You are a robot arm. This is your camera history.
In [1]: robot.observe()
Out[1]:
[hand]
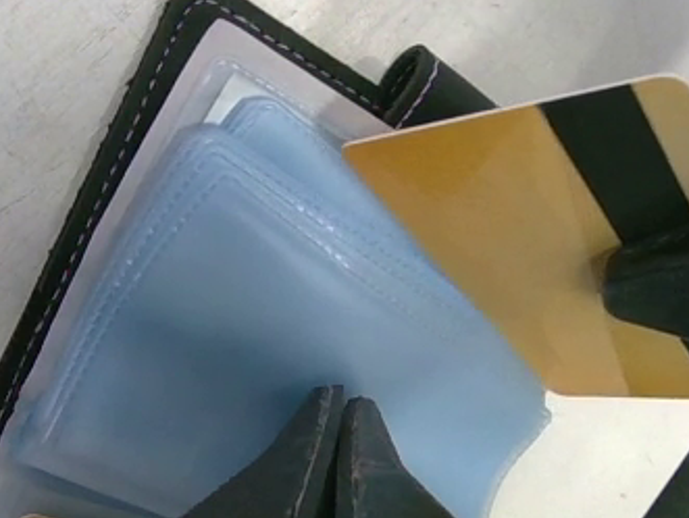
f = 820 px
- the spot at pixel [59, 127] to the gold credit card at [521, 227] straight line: 7cm
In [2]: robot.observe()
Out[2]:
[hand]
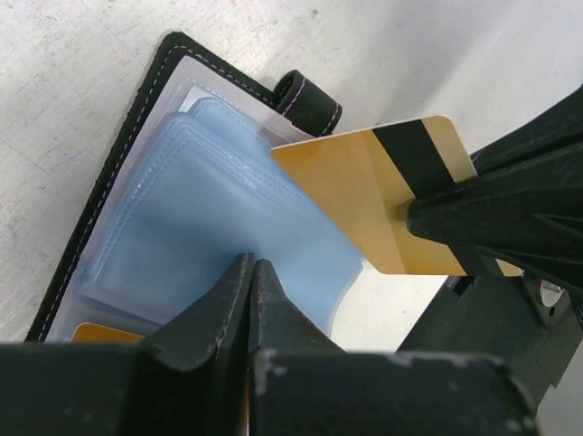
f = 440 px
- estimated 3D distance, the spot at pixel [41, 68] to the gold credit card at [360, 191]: 10cm
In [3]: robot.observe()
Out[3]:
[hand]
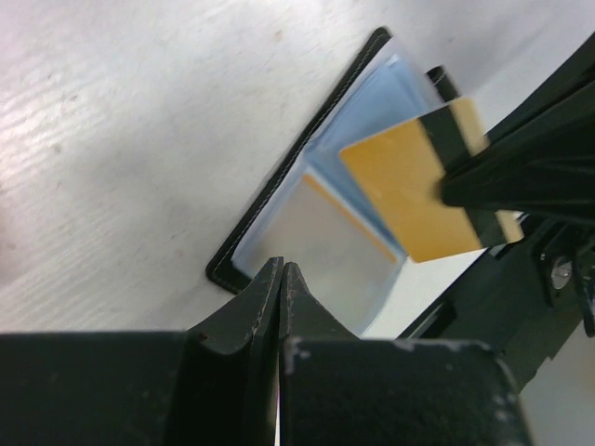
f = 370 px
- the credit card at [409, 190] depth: 16cm
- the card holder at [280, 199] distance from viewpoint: 18cm
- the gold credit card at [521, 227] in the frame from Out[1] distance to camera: 13cm
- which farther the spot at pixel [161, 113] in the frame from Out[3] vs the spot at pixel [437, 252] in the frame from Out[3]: The spot at pixel [437, 252] in the frame from Out[3]
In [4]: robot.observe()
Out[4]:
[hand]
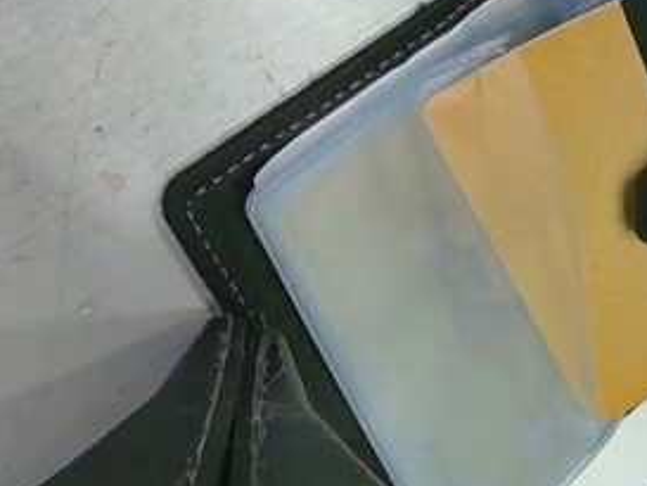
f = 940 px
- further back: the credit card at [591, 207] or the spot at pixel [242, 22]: The credit card at [591, 207]
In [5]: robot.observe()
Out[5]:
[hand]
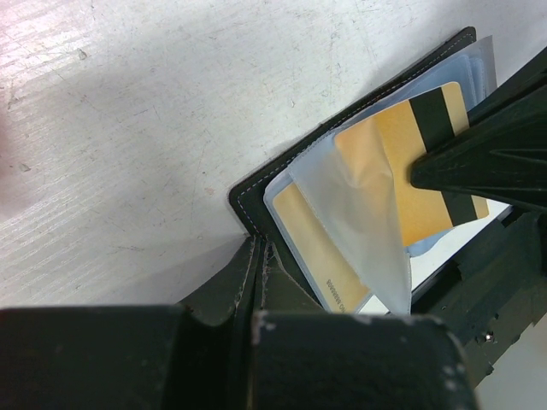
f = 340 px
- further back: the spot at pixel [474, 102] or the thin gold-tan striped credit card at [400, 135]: The spot at pixel [474, 102]
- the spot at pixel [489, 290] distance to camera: 27cm
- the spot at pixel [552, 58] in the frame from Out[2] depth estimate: 25cm
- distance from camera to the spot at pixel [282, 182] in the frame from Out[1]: 14cm
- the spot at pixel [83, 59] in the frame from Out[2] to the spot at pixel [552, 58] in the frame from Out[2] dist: 25cm
